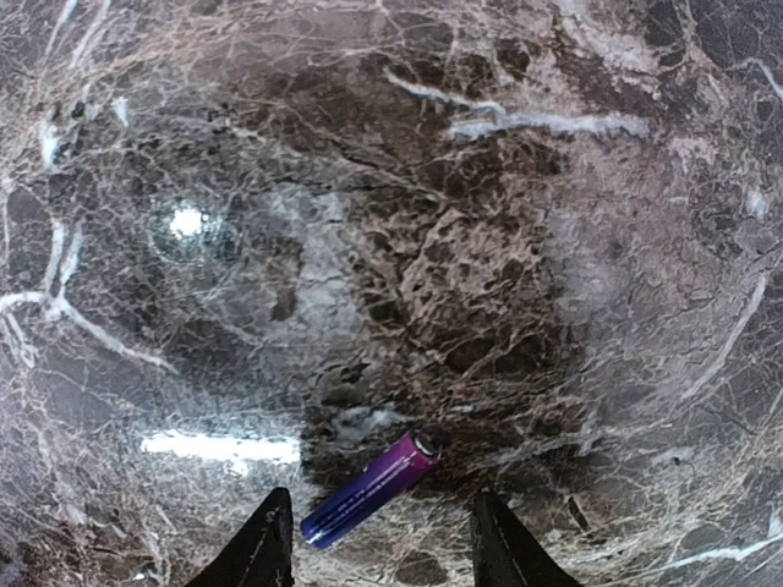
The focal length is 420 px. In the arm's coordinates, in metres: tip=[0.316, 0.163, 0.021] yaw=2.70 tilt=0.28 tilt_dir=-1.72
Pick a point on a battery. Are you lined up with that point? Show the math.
Battery: at (414, 453)
Going straight down, the gripper lands at: (381, 507)
Gap right in the image: about 0.008 m
Gap up in the image: about 0.017 m
Image right, in the arm's axes = (cos(yaw), sin(yaw)) = (cos(2.70), sin(2.70)) = (-0.904, 0.427)
Image up, in the arm's axes = (-sin(yaw), cos(yaw)) = (-0.427, -0.904)
Move = gap right * image right + gap up * image up = 0.008 * (-0.904, 0.427) + 0.017 * (-0.427, -0.904) = (-0.014, -0.012) m
Target = tip + move = (0.316, 0.163) + (-0.014, -0.012) = (0.302, 0.151) m
Distance to move = sqrt((-0.014)^2 + (-0.012)^2) = 0.018 m
Lined up (within 0.02 m)? 0.018 < 0.02, so yes
